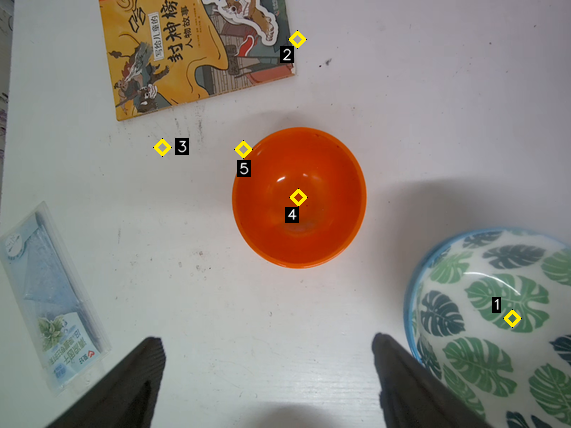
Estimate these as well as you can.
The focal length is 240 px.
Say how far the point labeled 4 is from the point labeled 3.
Approx. 17.7 centimetres.
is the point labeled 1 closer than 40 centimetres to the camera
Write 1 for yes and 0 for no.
1
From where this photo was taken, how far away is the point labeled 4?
Approx. 24.8 centimetres.
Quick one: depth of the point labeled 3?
Approx. 28.2 centimetres.
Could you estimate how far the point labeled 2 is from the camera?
Approx. 27.6 centimetres.
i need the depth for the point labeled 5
Approx. 27.1 centimetres.
